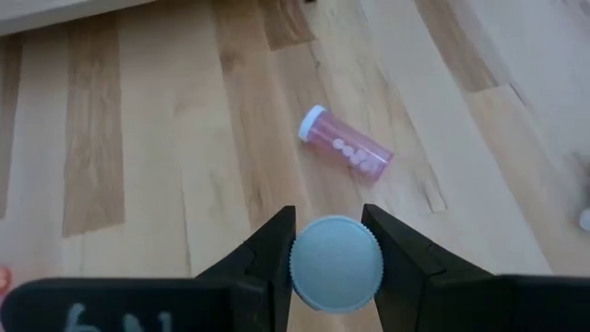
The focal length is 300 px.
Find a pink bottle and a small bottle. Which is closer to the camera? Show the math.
Pink bottle: at (346, 147), depth ≈ 20.7 cm
Small bottle: at (336, 263), depth ≈ 8.0 cm
Comparison: 8.0 < 20.7
Closer: small bottle
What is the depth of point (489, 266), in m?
0.18
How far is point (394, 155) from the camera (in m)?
0.21
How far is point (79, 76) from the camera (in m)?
0.26
